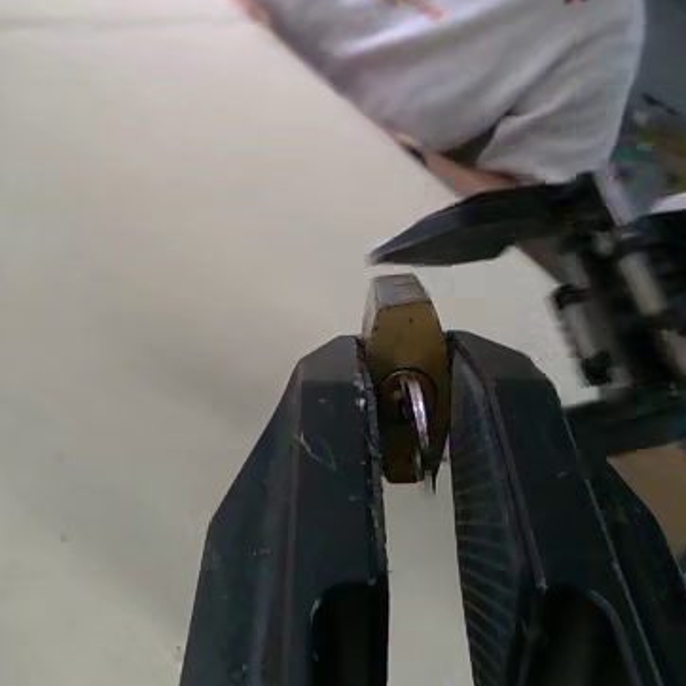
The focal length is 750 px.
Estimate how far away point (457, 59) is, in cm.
70.4
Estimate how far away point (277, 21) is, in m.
0.717
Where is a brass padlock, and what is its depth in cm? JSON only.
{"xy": [404, 359], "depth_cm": 9.6}
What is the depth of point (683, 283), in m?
0.189
